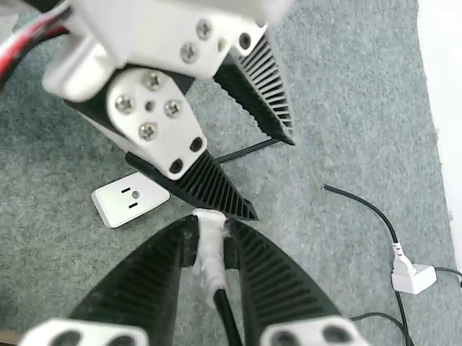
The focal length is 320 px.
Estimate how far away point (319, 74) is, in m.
0.362
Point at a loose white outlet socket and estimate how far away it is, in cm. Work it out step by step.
Pixel: (130, 202)
Endpoints: (121, 179), (139, 216)
Apparent span = √((139 - 121)² + (216 - 179)²) = 41 px
True span ≈ 2.9 cm
Distance from the camera = focal length × true span / apparent span = 320 × 2.9 / 41 = 22.6 cm
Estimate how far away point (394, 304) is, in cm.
38.2
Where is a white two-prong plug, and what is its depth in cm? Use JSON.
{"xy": [211, 250], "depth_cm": 12.1}
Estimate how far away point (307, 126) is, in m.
0.345
